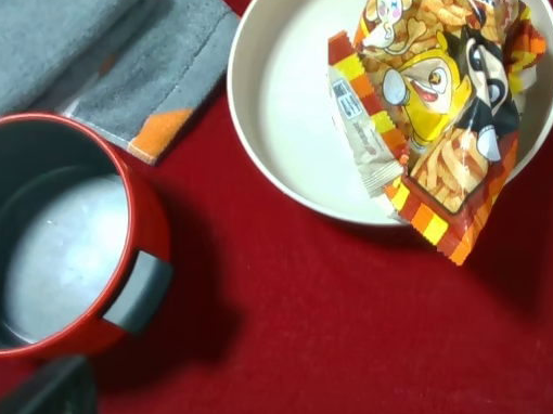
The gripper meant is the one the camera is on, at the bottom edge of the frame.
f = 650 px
Query: In the left-right direction, how far is the dish at x=281, y=88 from the fingers? Give it in cm. Use a full sentence.
Result: The sideways correction needed to align the end effector with the dish at x=281, y=88 is 3.1 cm left.
Query: Horizontal alignment with the bag at x=442, y=88 requires moving which way, left or right? Use a full sentence.
Result: With respect to the fingers, the bag at x=442, y=88 is located on the right.
Query: From the wrist camera's point of view, how high or low is the bag at x=442, y=88 relative to the gripper's aim? Give it in cm. Use a full sentence.
Result: Seen from the wrist camera, the bag at x=442, y=88 sits off the gripper axis vertically, at 0.3 cm up.
Query: In gripper-forward terms, how far away is the dish at x=281, y=88 from the tips? Give it in cm. Use a full sentence.
Result: The gripper's remaining advance to be level with the dish at x=281, y=88 is 35.4 cm.
Query: Quick one: depth of the bag at x=442, y=88? Give it in cm. Use a full sentence.
Result: Seen from the camera, the bag at x=442, y=88 lies at a depth of 39.5 cm.
